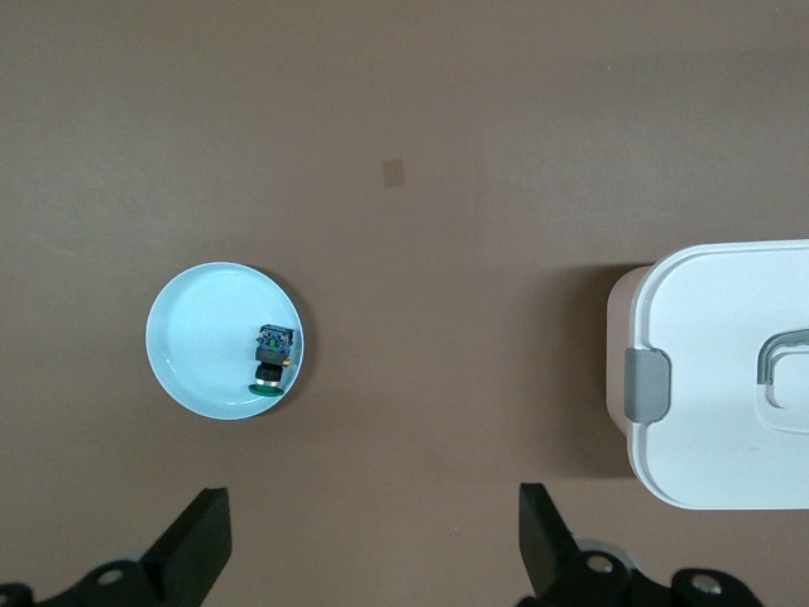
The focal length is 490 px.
Would a 12 centimeters slot accommodate the blue plate widthwise?
1. Yes 2. No
2
Distance of the blue plate from the lens?
1. 107.2 centimeters 2. 58.3 centimeters 3. 31.7 centimeters 4. 197.2 centimeters
2
